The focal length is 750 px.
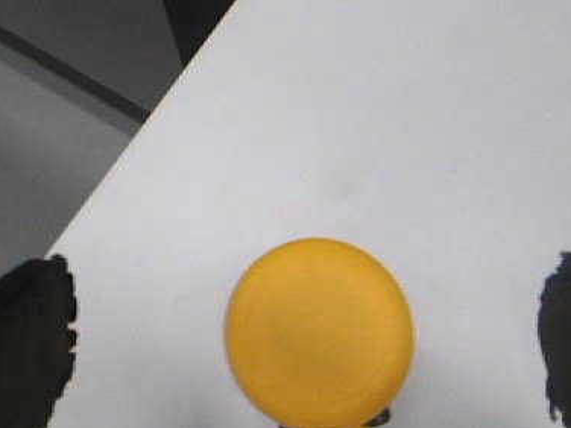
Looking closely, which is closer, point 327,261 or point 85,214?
point 327,261

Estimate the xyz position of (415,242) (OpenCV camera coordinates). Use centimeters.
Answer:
(4.1, 0.9, 23.7)

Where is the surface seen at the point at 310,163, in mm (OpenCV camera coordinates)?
(8, -17, 247)

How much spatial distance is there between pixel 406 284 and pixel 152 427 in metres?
0.085

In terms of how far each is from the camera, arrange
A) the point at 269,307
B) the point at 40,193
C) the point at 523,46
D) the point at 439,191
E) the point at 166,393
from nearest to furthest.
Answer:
the point at 269,307
the point at 166,393
the point at 439,191
the point at 523,46
the point at 40,193

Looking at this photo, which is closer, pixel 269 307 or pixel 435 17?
pixel 269 307

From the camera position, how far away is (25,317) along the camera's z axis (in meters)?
0.097

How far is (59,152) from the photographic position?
3.494 feet

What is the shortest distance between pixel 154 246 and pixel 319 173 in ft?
0.189

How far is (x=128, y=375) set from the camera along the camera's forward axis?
22.5cm

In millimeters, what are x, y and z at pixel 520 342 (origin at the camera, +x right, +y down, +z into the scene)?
(70, 38, 227)

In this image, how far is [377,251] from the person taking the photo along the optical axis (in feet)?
0.775

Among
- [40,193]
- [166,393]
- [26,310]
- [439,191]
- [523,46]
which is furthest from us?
[40,193]

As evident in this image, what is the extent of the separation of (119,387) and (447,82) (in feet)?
0.478

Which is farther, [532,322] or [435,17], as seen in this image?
[435,17]

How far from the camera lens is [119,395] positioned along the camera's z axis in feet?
0.733

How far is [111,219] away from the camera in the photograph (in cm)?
24.1

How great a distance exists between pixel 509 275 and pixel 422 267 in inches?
1.06

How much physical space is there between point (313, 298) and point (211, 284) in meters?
0.082

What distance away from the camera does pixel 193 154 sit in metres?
0.248

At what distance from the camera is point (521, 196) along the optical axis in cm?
24.3

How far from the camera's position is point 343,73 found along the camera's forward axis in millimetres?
259

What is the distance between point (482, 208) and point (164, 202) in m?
0.103
